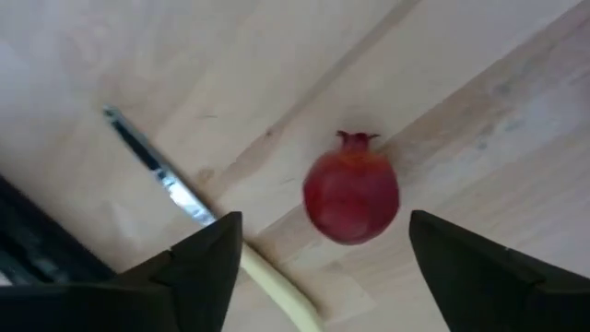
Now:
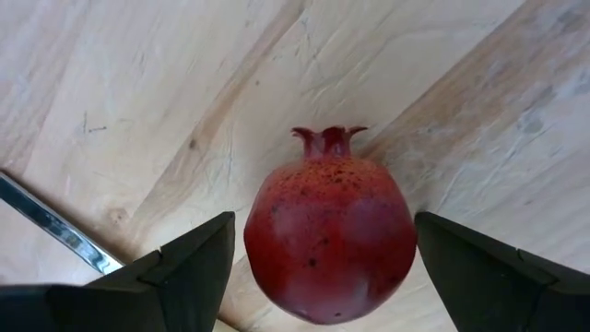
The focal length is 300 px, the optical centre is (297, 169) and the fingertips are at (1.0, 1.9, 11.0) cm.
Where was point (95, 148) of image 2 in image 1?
[204, 129]
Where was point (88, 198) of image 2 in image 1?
[191, 161]
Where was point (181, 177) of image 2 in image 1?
[258, 154]
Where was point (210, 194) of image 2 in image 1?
[276, 167]
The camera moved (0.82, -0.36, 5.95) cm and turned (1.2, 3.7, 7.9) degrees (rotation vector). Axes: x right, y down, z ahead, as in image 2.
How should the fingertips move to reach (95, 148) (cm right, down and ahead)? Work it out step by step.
In image 1: (204, 129)
Lens distortion: small
With the camera's turn undone = (204, 129) rotated by (-1.2, -3.7, -7.9) degrees = (178, 149)
Shift in x = 178 − 95 = 83 px
Pixels from centre = 178 − 297 = -119 px
Depth = (focal length × move right − pixels from centre × move ahead) ÷ shift = (300 × 0.82 − (-119) × 5.95) ÷ 83 = (246 − (-708.05)) ÷ 83 = 954.05 ÷ 83 = 11.5 cm
Right of the camera = (x − centre x) × depth ÷ focal length = (95 − 297) × 11.5 ÷ 300 = -7.7 cm
Down from the camera = (y − centre y) × depth ÷ focal length = (148 − 169) × 11.5 ÷ 300 = -0.8 cm
Offset = (right, down, depth) − fingertips = (-7.7, -0.8, 11.5) − (1.0, 1.9, 11.0) = (-8.7, -2.7, 0.5) cm
Would the fingertips close on that exact spot? no
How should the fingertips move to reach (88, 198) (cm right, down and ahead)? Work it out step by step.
In image 1: (191, 161)
Lens distortion: small
With the camera's turn undone = (191, 161) rotated by (-1.2, -3.7, -7.9) degrees = (169, 184)
Shift in x = 169 − 88 = 81 px
Pixels from centre = 169 − 297 = -128 px
Depth = (focal length × move right − pixels from centre × move ahead) ÷ shift = (300 × 0.82 − (-128) × 5.95) ÷ 81 = (246 − (-761.6)) ÷ 81 = 1007.6 ÷ 81 = 12.4 cm
Right of the camera = (x − centre x) × depth ÷ focal length = (88 − 297) × 12.4 ÷ 300 = -8.6 cm
Down from the camera = (y − centre y) × depth ÷ focal length = (198 − 169) × 12.4 ÷ 300 = 1.2 cm
Offset = (right, down, depth) − fingertips = (-8.6, 1.2, 12.4) − (1.0, 1.9, 11.0) = (-9.6, -0.7, 1.4) cm
Would the fingertips close on that exact spot? no
